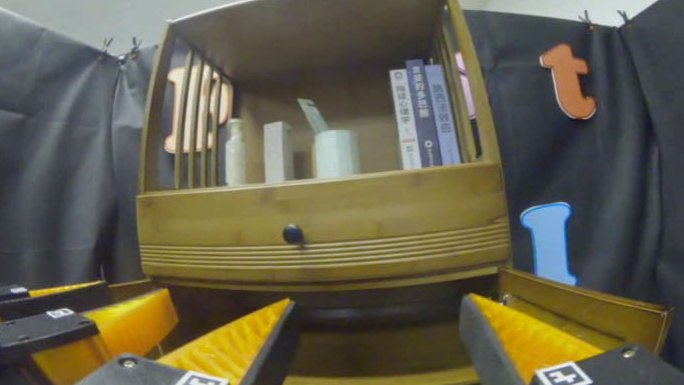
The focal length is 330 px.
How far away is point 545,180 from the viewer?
694 millimetres

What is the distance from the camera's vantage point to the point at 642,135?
60.7 cm

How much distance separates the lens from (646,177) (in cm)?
59.7

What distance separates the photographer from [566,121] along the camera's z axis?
0.68 meters

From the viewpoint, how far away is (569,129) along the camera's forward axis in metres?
0.68
